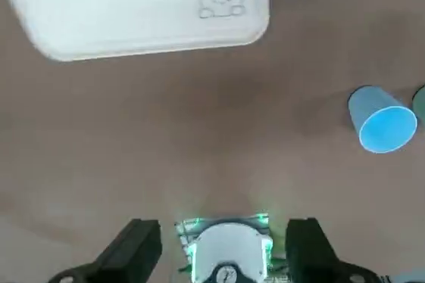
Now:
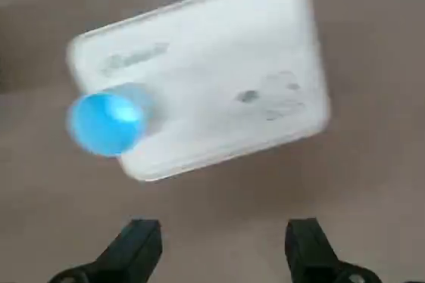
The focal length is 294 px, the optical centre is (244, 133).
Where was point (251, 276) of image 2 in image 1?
[171, 184]
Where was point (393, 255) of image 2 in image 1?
[312, 190]
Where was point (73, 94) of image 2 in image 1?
out of view
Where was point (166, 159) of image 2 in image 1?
[84, 40]
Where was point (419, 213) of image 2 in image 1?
[344, 155]
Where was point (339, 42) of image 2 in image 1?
out of view
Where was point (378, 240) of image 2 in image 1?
[300, 173]
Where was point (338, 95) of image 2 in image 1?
[283, 6]
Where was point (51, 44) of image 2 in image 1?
out of view
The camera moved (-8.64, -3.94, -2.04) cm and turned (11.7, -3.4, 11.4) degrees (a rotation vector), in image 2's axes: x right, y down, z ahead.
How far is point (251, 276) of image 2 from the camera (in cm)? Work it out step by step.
Match in image 1: (171, 184)
Lens distortion: small
Corrected for the turn = (171, 184) rotated by (-11.7, 3.4, -11.4) degrees = (203, 260)
Disparity in x = 203 − 251 = -48 px
Pixels from centre = 203 − 244 = -41 px
Depth = (focal length × move right − pixels from centre × move ahead) / disparity = (294 × (-8.64) − (-41) × (-2.04)) / (-48) = (-2540.16 − 83.64) / (-48) = -2623.8 / (-48) = 54.7 cm
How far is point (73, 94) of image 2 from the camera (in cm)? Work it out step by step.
Match in image 1: out of view, so can't triangulate
Depth by eye ≈ 39.2 cm
